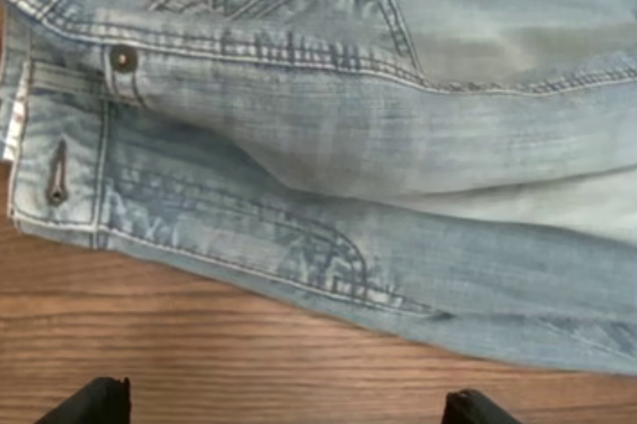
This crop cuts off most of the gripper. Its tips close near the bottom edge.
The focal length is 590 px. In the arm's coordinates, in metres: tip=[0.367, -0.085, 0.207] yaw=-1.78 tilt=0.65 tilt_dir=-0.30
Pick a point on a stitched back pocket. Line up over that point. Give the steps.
Stitched back pocket: at (338, 8)
Going straight down, the gripper lands at: (259, 348)
Error right in the picture ≈ 0.042 m
Error up in the picture ≈ 0.193 m
Picture right, in the arm's axes = (cos(yaw), sin(yaw)) = (cos(-1.78), sin(-1.78)) = (-0.208, -0.978)
Picture up, in the arm's axes = (-sin(yaw), cos(yaw)) = (0.978, -0.208)
Move = error right × picture right + error up × picture up = 0.042 × (-0.208, -0.978) + 0.193 × (0.978, -0.208) = (0.180, -0.081) m
Goal = tip + move = (0.367, -0.085) + (0.180, -0.081) = (0.547, -0.166) m
Length of the move = √(0.180² + (-0.081)²) = 0.197 m
Lined up before the move (within 0.02 m)? 0.197 ≥ 0.02, so no
